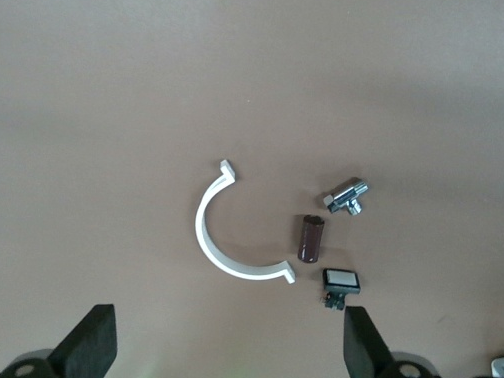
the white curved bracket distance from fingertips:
39.7 cm
